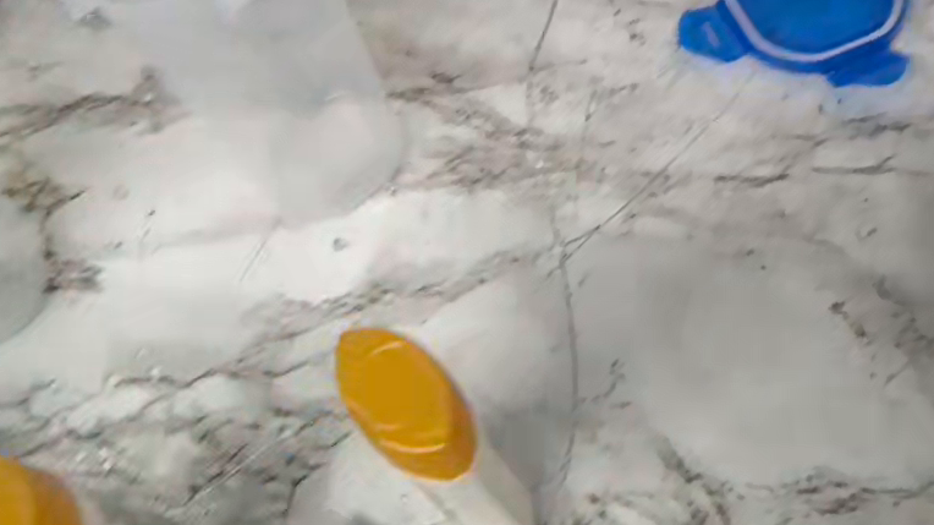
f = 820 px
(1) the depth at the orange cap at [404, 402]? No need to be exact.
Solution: Approximately 20 cm
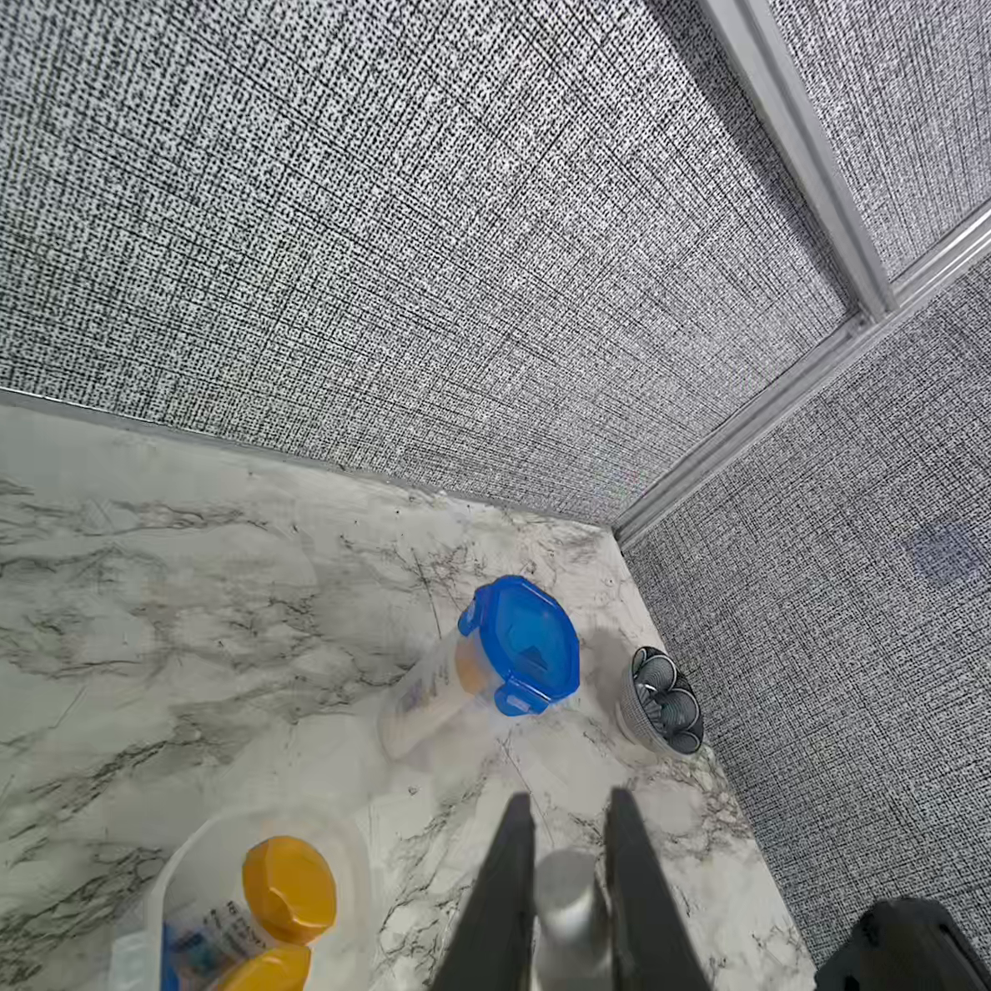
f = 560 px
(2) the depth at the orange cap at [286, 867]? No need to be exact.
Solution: Approximately 22 cm
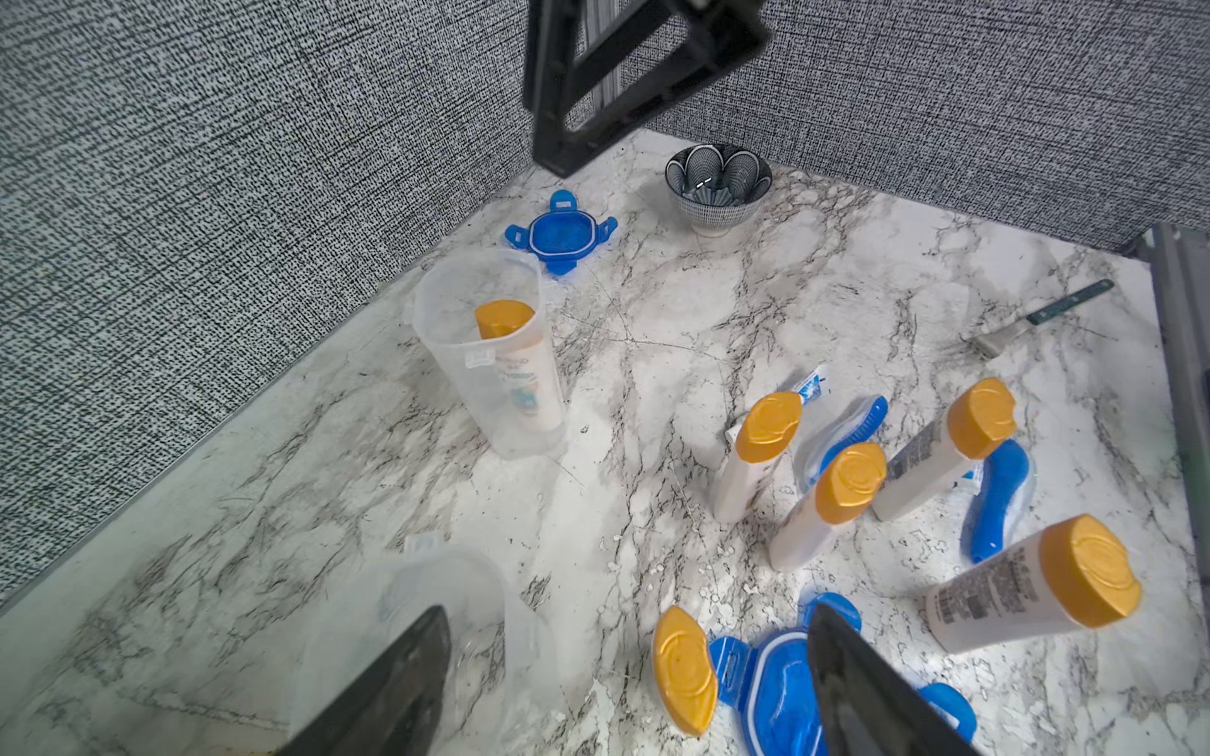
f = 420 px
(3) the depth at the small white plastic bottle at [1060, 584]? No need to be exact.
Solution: Approximately 18 cm
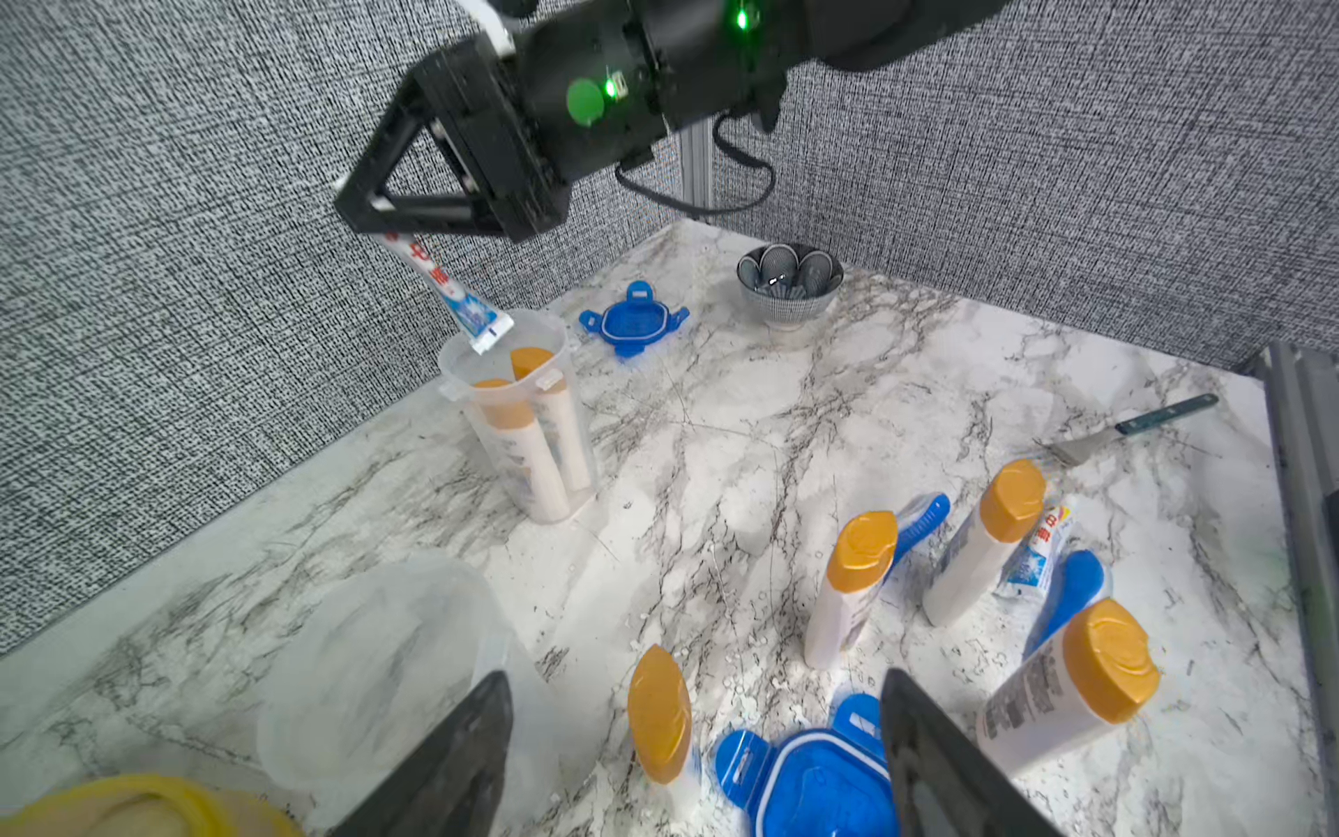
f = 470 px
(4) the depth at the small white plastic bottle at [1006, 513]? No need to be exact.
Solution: Approximately 23 cm
